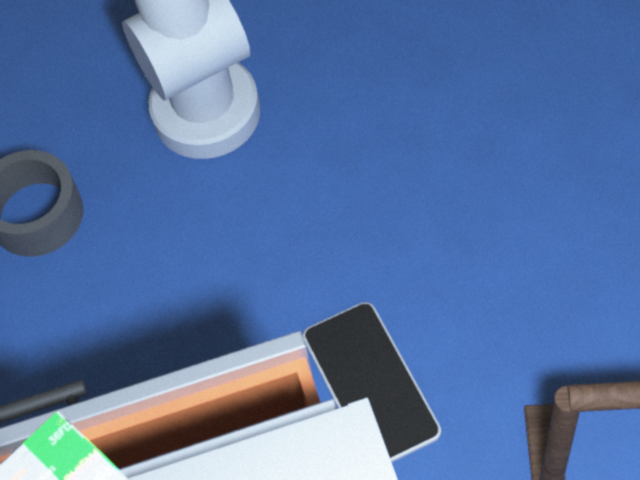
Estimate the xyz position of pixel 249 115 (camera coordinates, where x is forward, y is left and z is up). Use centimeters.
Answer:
(140.3, 7.4, 13.0)

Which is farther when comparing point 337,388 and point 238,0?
point 238,0

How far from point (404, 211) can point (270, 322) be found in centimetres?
18.0

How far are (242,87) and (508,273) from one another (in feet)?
1.124

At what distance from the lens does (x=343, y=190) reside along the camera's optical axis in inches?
54.62

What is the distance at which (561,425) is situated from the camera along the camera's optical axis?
1046 millimetres

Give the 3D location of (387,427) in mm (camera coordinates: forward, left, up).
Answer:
(1251, -63, -174)

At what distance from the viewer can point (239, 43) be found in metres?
1.309

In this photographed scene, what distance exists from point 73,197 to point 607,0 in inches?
24.30

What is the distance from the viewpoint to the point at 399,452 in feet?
4.063

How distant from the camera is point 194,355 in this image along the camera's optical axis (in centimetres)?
131.2

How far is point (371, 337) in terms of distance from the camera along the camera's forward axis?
4.252 ft

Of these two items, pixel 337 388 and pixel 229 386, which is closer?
pixel 229 386

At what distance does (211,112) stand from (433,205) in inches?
9.76

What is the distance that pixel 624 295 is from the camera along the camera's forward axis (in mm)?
1304

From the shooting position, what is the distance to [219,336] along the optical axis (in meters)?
1.319

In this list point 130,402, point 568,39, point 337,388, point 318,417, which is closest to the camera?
point 318,417

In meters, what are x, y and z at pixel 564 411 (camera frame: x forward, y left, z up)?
(1.020, -0.185, -0.130)

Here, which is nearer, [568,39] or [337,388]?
[337,388]

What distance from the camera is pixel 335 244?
53.45 inches

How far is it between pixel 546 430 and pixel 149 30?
1.737ft

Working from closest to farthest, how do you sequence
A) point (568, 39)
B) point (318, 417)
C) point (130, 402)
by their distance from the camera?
point (318, 417) → point (130, 402) → point (568, 39)

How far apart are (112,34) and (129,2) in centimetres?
4.7
